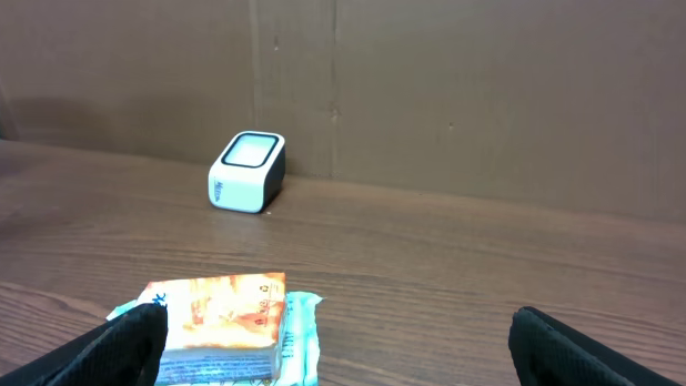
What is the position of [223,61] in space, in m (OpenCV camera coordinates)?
(-0.208, -0.229, 0.621)

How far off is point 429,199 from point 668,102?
347 millimetres

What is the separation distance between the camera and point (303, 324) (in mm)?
201

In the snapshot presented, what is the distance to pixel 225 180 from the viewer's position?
51.7 cm

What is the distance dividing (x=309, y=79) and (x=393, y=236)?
0.30 meters

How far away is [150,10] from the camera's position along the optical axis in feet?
2.03

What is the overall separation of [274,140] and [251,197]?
0.11 m

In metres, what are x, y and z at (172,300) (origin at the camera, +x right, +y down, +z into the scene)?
(-0.086, 0.054, 0.179)

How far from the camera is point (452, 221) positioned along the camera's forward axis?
0.53 m

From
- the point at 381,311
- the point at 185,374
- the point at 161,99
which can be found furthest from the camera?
the point at 161,99

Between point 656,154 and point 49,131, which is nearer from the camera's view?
point 656,154

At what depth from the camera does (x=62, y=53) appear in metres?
0.70

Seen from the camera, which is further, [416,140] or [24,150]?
[24,150]

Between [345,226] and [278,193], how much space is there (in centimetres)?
15.1

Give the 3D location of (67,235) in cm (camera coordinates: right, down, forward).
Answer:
(-36.0, 5.6, 46.2)

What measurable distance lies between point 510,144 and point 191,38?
0.56m

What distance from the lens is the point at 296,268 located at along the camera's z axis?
1.363 feet

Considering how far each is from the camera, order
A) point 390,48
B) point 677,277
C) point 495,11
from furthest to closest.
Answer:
1. point 390,48
2. point 495,11
3. point 677,277

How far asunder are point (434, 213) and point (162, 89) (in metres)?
0.55

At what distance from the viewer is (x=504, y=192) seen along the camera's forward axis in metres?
0.59

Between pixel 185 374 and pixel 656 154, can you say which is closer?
pixel 185 374

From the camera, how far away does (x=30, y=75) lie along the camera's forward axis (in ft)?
2.44

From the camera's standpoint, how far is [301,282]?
39.5 cm
